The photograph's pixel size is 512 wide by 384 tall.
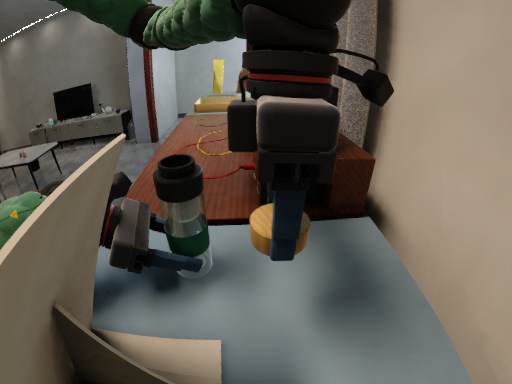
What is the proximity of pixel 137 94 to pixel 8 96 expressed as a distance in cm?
363.5

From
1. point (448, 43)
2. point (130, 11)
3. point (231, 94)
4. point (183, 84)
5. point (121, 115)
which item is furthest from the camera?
point (183, 84)

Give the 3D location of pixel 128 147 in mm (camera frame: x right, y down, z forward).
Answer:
(-1884, -658, 3146)

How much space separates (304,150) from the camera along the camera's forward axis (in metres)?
0.134

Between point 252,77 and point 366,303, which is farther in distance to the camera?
point 366,303

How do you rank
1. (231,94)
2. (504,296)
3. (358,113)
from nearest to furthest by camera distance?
1. (504,296)
2. (358,113)
3. (231,94)

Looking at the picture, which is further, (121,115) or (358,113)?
(121,115)

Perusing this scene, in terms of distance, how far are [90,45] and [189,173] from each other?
4454 millimetres

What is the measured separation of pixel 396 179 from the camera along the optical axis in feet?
1.853

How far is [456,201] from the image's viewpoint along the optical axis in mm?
358

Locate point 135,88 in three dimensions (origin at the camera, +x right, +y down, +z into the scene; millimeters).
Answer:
(-1700, -1460, 2858)

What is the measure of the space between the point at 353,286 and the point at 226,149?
654 millimetres

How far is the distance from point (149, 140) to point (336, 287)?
138.68 inches

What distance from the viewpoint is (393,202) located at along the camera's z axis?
0.581m

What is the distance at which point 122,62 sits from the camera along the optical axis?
309.3 cm

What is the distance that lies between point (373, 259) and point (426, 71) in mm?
432

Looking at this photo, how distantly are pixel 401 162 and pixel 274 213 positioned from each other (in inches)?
20.75

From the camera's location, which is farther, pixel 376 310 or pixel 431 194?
pixel 431 194

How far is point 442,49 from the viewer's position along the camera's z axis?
0.329 metres

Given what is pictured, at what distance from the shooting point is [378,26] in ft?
1.732

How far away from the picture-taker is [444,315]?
1.159 ft

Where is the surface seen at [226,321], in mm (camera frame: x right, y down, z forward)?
(-40, 177, 292)

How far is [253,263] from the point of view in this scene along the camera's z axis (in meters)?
0.390
